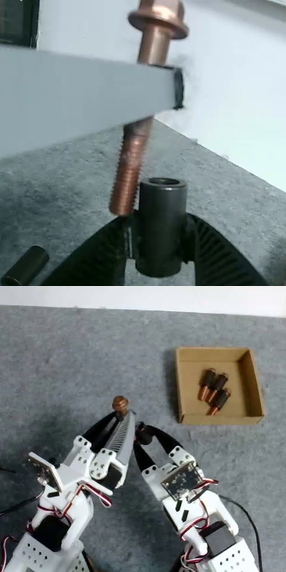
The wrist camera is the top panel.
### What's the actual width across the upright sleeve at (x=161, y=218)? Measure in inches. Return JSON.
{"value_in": 0.8}

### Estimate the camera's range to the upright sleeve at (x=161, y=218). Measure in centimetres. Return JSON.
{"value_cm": 11.8}

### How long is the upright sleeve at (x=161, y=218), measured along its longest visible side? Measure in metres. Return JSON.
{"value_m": 0.040}

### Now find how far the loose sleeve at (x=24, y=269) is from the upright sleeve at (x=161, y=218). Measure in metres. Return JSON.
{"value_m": 0.164}

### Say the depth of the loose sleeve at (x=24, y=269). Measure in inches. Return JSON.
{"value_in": 9.0}

